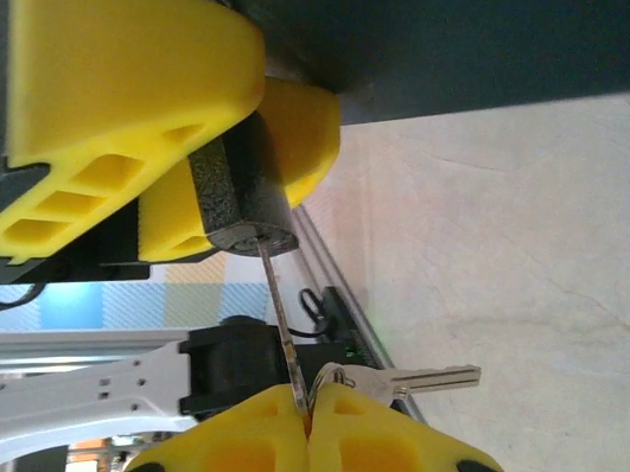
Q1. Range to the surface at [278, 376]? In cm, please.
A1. Roughly 36.3 cm from the viewpoint.

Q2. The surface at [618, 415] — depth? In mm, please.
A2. It's about 197 mm away.

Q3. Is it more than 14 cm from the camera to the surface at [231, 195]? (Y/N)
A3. N.

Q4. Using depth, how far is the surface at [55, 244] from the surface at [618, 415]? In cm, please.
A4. I'd say 22.0 cm.

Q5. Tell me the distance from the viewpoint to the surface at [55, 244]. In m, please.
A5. 0.088 m or so.

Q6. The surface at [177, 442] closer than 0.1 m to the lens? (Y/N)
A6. Y.

